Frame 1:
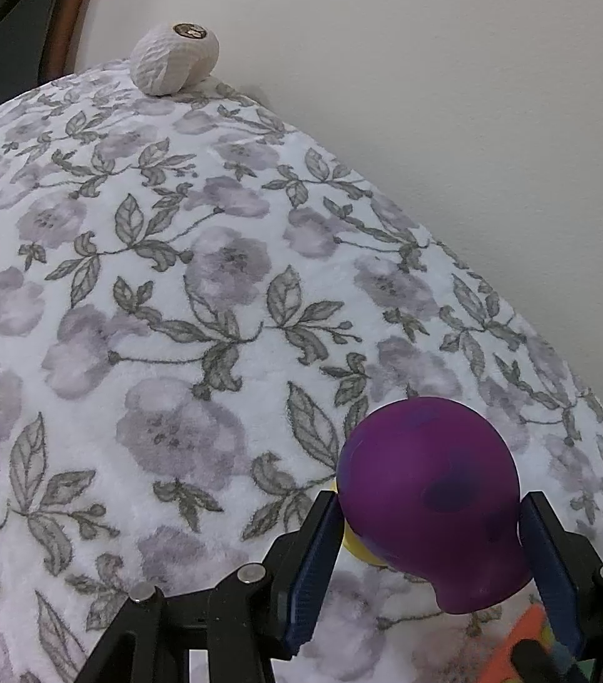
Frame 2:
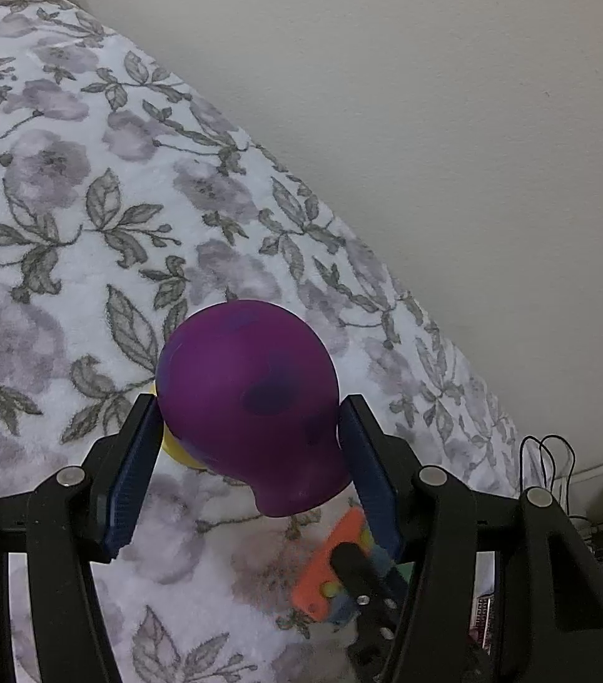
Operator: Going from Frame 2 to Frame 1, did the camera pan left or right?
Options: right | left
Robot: left
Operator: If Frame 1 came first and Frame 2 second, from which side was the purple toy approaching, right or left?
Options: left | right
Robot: right
